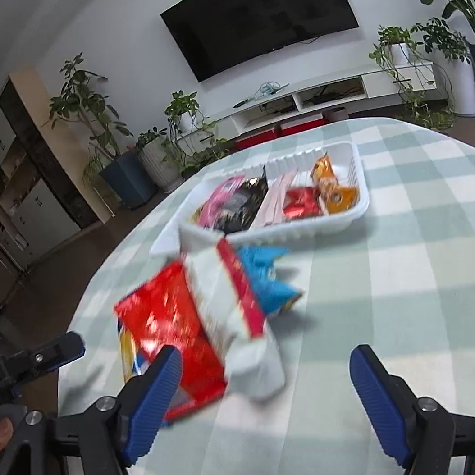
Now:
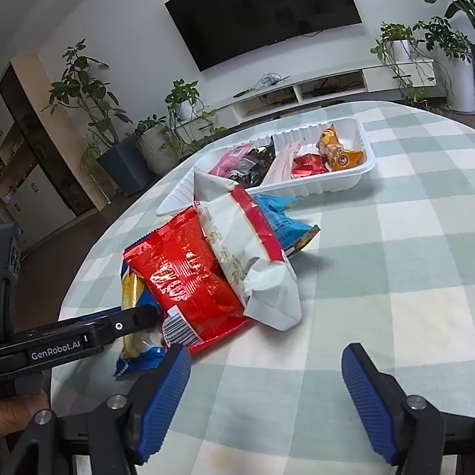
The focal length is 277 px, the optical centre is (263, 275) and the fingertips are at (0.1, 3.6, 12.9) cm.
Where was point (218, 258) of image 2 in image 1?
[203, 322]
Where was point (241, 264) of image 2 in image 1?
[223, 337]
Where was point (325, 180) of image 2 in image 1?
[316, 224]
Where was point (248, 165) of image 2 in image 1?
[238, 202]
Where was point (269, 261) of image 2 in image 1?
[250, 337]
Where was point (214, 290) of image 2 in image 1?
[201, 355]
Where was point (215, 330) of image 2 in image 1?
[203, 391]
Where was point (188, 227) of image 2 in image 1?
[174, 284]
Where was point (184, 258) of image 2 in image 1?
[172, 319]
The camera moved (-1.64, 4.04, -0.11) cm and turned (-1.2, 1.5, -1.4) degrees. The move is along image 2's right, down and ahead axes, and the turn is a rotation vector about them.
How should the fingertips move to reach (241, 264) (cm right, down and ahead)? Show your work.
In image 1: (223, 337)
Lens distortion: small
Without the rotation = (223, 337) rotated by (1.2, -1.5, 1.4) degrees = (214, 330)
Shift in y = 330 − 264 = 66 px
Pixels from centre = 330 − 275 = 55 px
Depth = (focal length × move down − pixels from centre × move ahead) / shift = (277 × 4.04 − 55 × (-0.11)) / 66 = (1119.08 − (-6.05)) / 66 = 1125.13 / 66 = 17.0 cm
Right of the camera = (x − centre x) × depth / focal length = (241 − 263) × 17.0 / 277 = -1.4 cm
Down from the camera = (y − centre y) × depth / focal length = (264 − 275) × 17.0 / 277 = -0.7 cm
Offset = (right, down, depth) − fingertips = (-1.4, -0.7, 17.0) − (0.1, 3.6, 12.9) = (-1.5, -4.3, 4.1) cm
Between the fingers? no
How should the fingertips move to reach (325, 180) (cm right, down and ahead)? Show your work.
In image 1: (316, 224)
Lens distortion: too large to triangulate
Estimated depth ≈ 24.3 cm
Right of the camera ≈ 5.8 cm
Down from the camera ≈ -8.9 cm
Offset = (right, down, depth) − fingertips = (5.8, -8.9, 24.3) − (0.1, 3.6, 12.9) = (5.7, -12.5, 11.4) cm
Between the fingers? no
